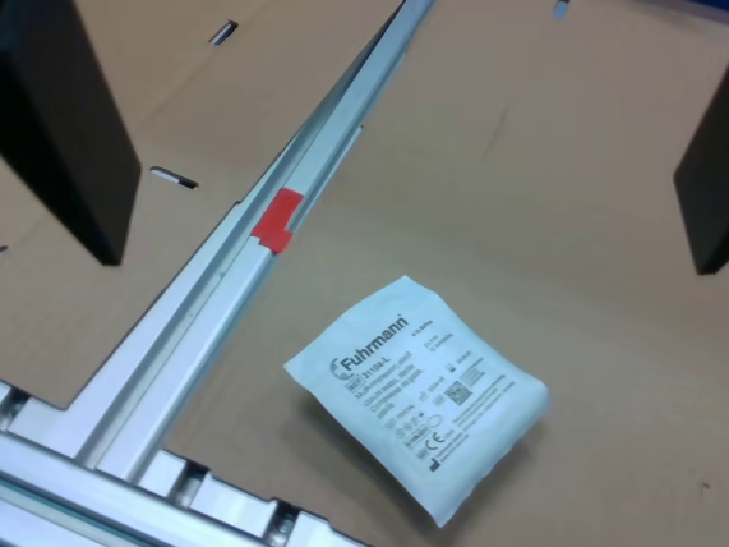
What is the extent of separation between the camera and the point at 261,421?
1.082ft

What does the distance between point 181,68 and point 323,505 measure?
0.28 metres

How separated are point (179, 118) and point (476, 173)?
0.17 metres

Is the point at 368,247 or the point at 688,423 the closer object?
the point at 688,423

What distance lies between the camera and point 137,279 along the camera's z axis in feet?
1.21

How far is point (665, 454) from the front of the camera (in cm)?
34.0

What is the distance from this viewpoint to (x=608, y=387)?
0.36 meters

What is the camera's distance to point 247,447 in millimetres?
322

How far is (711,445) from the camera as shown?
34.5cm

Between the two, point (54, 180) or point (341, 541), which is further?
point (341, 541)

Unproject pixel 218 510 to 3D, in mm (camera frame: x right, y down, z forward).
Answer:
(-56, 91, 307)

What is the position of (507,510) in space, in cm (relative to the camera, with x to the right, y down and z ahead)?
(5.7, 9.5, 31.7)

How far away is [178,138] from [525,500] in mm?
259

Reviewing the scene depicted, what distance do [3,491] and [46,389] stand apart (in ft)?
0.14

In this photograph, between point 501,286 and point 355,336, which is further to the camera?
point 501,286

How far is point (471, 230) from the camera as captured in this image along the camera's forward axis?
412mm

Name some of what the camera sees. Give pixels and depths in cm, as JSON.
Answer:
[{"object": "cotton packet", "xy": [418, 390], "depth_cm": 31.5}]

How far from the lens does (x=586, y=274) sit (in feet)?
1.31
